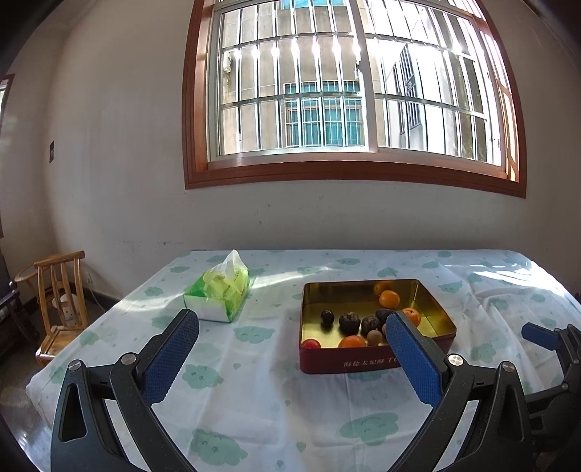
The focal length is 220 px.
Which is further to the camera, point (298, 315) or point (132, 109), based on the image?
point (132, 109)

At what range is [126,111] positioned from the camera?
783 mm

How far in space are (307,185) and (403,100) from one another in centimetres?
64.5

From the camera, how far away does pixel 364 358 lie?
253 mm

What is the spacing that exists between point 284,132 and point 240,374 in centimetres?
96.0

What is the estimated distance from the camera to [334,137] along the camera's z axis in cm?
89.1

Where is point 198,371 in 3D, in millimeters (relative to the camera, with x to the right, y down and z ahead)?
(-137, 183, 269)

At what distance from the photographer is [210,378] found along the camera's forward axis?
0.258 m

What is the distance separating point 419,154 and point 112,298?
2.099 metres

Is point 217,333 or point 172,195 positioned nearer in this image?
point 217,333

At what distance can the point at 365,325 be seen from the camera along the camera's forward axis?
1.104 ft

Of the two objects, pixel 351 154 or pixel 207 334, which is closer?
pixel 207 334

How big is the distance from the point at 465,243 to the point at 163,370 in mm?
993

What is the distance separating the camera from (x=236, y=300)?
405mm

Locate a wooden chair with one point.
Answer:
(60, 301)

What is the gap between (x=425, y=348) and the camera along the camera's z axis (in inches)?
2.83

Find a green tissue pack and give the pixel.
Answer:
(218, 296)

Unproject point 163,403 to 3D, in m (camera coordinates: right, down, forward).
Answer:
(-0.169, 0.208, 0.202)

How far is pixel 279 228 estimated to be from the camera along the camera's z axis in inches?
33.06
